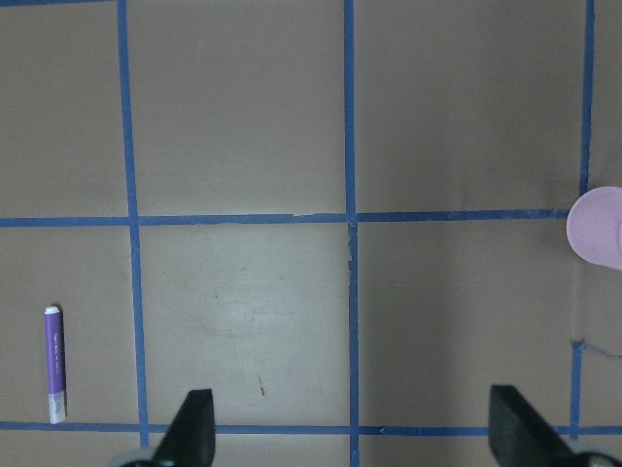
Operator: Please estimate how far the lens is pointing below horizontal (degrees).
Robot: 82 deg
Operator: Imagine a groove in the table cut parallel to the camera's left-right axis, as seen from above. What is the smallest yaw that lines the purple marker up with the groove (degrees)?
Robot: 89 deg
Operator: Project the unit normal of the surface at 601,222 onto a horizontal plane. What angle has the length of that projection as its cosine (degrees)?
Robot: 5 deg
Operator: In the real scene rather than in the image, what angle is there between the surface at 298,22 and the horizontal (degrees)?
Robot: 0 deg
